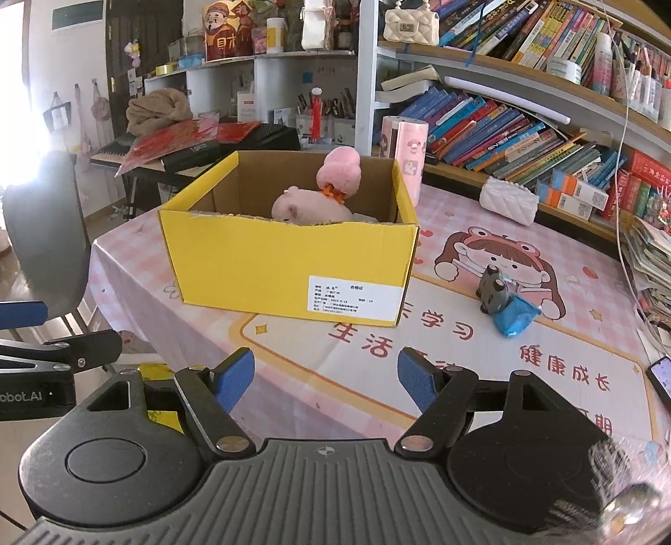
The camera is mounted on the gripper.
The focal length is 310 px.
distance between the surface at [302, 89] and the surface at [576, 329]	109.7cm
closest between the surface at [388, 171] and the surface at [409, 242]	the surface at [409, 242]
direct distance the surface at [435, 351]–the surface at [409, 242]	11.4cm
